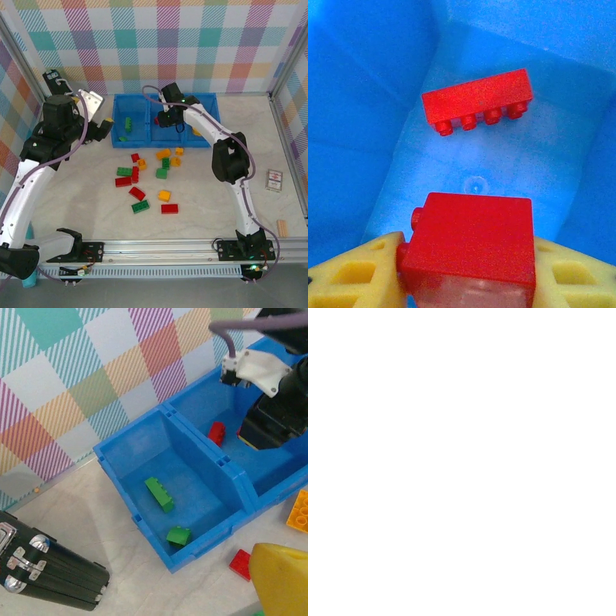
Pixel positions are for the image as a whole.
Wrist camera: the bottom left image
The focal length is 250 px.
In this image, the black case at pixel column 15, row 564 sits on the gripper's left.
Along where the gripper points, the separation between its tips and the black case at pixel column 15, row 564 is 12 cm.
